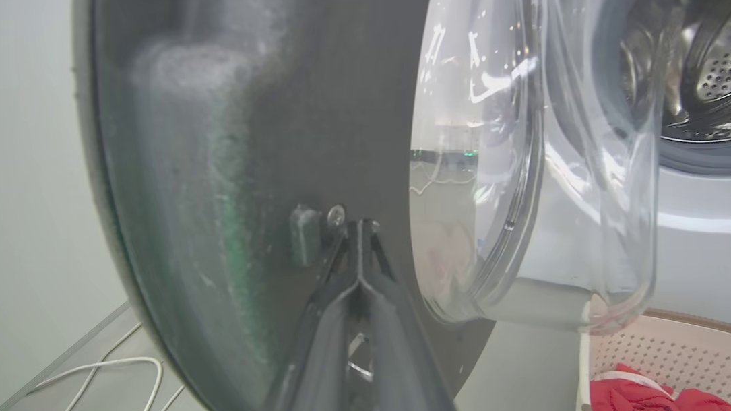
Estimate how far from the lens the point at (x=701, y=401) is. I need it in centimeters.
42.5cm
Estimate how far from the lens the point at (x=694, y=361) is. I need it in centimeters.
45.3cm
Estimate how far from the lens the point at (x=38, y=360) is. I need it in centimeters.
62.3cm
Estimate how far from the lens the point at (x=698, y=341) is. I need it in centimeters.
44.1cm
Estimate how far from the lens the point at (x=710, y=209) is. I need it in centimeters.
44.6cm
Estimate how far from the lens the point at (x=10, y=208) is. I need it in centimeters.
59.6cm
